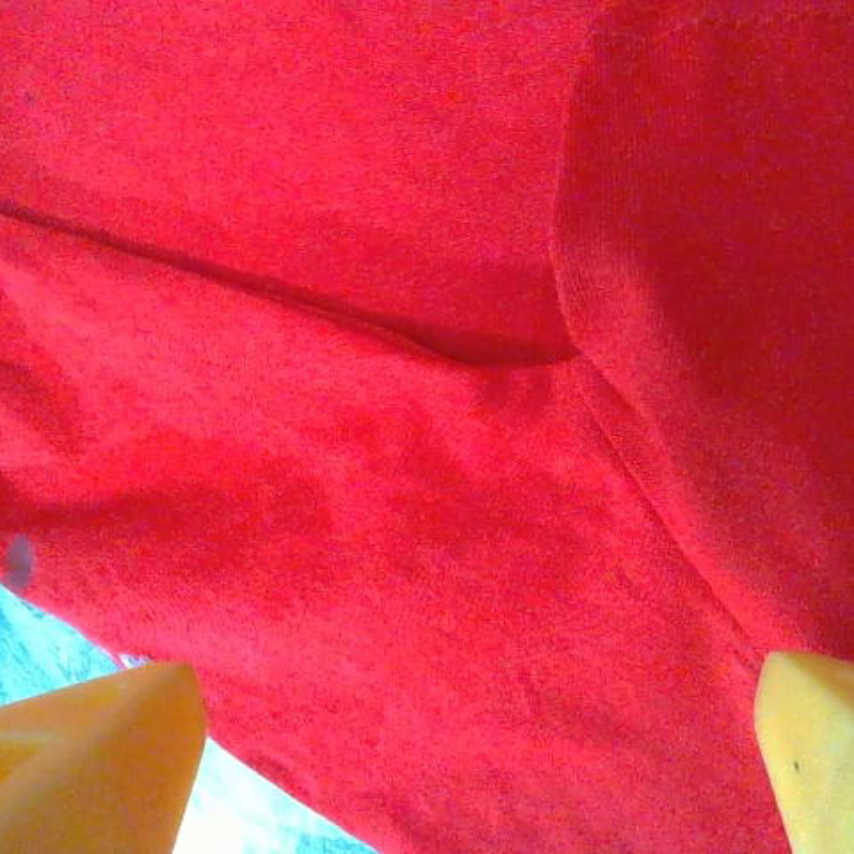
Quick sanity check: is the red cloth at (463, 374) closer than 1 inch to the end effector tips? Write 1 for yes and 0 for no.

0

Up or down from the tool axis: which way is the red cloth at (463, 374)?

up

